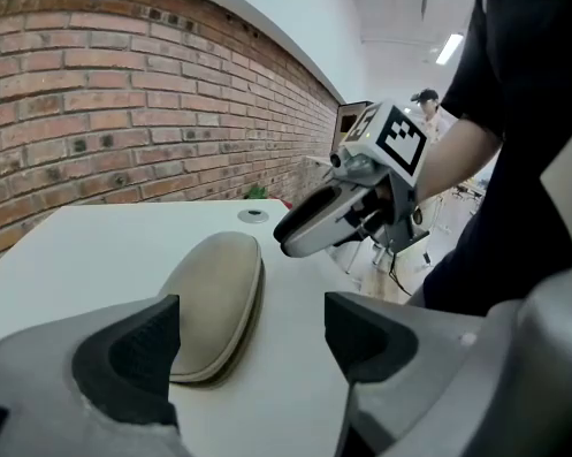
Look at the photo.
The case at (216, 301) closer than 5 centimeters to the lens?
nope
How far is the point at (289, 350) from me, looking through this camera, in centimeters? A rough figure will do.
around 15 centimeters
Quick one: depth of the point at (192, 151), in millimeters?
around 554 millimeters
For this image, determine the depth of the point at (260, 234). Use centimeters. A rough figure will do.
around 31 centimeters
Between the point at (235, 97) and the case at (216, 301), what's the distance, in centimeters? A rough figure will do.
around 83 centimeters
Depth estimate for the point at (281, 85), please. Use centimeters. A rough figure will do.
around 86 centimeters
